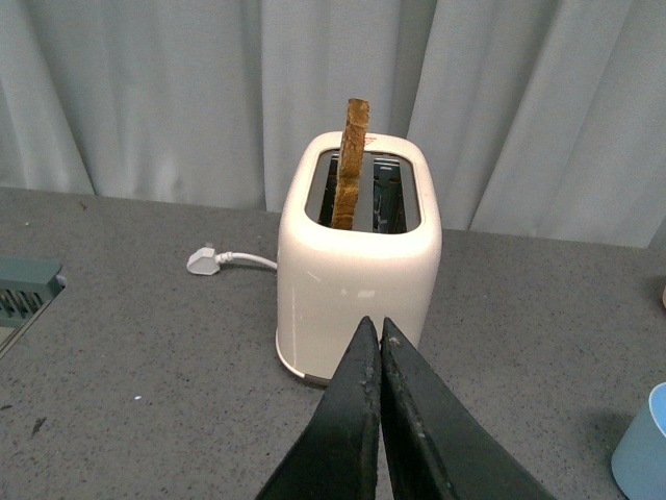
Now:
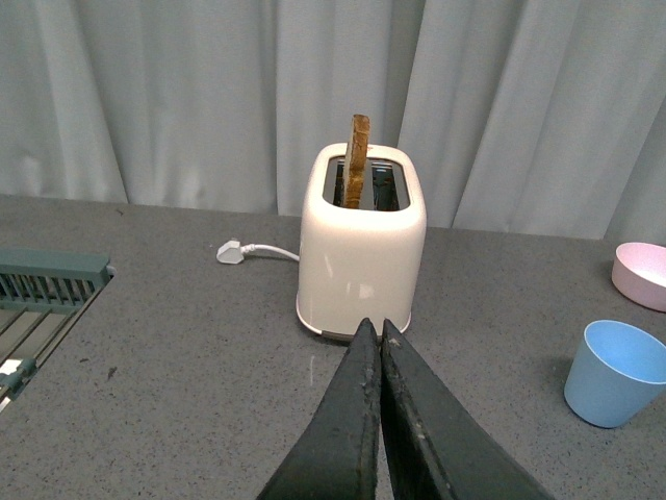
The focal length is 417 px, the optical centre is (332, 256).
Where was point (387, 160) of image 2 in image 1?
[394, 156]
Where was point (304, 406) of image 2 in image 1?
hidden
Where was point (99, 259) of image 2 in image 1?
[48, 267]
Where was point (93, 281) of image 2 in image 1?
[39, 294]
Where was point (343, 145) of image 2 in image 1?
[339, 135]
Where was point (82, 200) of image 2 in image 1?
[41, 190]
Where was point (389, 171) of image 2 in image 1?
[396, 169]
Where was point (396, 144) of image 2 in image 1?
[406, 135]
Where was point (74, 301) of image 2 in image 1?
[22, 313]
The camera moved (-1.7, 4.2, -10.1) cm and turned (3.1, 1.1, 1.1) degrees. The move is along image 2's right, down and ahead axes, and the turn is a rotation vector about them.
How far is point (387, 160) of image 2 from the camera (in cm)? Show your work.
Match in image 1: (394, 156)
Lens distortion: small
With the camera's turn undone = (394, 156) rotated by (-3.1, -1.1, -1.1) degrees = (383, 179)
Shift in y = 179 - 160 = 19 px
Pixels from centre = 179 - 256 = -77 px
Depth = (focal length · move down - pixels from centre · move ahead) / shift = (417 · 4.2 - (-77) · (-10.1)) / 19 = (1751.4 - 777.7) / 19 = 973.7 / 19 = 51.2 cm
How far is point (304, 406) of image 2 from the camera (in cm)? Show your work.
Match in image 1: hidden, so can't triangulate
Depth ≈ 40.7 cm
